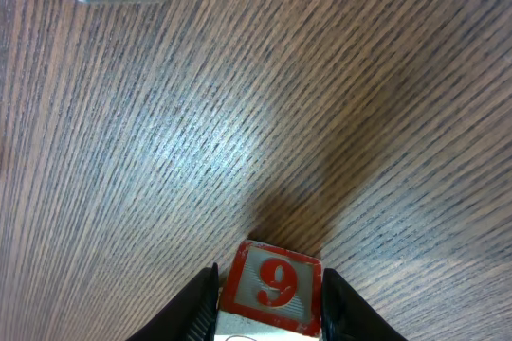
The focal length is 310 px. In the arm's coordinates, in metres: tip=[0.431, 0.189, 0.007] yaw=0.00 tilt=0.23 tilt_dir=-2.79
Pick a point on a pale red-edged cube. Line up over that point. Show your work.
Pale red-edged cube: at (270, 294)
Going straight down, the gripper lands at: (268, 282)
Offset right in the image ≈ 0.002 m
Offset up in the image ≈ 0.001 m
Image right, in the arm's axes = (cos(yaw), sin(yaw)) = (cos(0.00), sin(0.00)) = (1.000, 0.000)
Image up, in the arm's axes = (-sin(yaw), cos(yaw)) = (0.000, 1.000)
Move = offset right × image right + offset up × image up = 0.002 × (1.000, 0.000) + 0.001 × (0.000, 1.000) = (0.002, 0.001) m
Target = tip + move = (0.431, 0.189) + (0.002, 0.001) = (0.433, 0.190) m
Length of the move = √(0.002² + 0.001²) = 0.002 m
Lined up to begin with (within 0.02 m)? 0.002 < 0.02, so yes
